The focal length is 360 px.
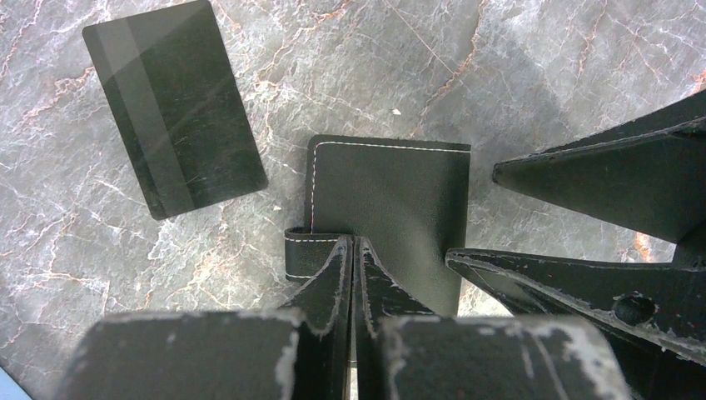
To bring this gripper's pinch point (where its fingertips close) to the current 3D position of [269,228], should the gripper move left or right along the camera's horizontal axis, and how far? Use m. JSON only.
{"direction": "left", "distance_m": 0.040}

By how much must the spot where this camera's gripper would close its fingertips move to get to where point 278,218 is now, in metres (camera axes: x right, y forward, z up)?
(-0.036, 0.019, 0.010)

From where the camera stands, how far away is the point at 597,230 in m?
0.194

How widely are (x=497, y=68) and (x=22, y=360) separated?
257 mm

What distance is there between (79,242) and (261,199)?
0.081 meters

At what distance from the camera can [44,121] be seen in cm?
15.0

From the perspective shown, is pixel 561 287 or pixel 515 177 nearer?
pixel 561 287

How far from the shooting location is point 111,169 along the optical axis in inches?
6.13

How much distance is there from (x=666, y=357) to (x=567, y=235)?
9.4cm

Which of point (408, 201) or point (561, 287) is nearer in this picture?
point (561, 287)

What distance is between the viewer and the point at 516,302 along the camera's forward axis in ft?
0.464

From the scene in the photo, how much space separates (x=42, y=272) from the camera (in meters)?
0.157

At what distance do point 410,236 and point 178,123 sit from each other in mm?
114

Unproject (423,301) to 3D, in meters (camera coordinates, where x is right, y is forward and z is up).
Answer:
(0.030, 0.167, -0.047)

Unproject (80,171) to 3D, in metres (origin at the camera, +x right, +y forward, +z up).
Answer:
(-0.120, 0.154, 0.013)

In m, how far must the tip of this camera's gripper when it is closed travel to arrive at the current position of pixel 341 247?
0.021

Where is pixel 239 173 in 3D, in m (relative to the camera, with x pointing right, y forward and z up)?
(-0.054, 0.163, 0.012)

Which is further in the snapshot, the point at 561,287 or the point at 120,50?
the point at 120,50

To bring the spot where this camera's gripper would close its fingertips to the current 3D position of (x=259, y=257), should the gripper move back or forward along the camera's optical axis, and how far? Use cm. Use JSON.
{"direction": "forward", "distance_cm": 2.1}

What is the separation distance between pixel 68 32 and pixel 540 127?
8.56 inches

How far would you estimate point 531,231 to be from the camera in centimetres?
18.8

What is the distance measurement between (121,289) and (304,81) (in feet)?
0.414

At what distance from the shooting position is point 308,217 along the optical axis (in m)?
0.158

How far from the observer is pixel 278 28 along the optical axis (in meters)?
0.159

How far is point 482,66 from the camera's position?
17.4cm
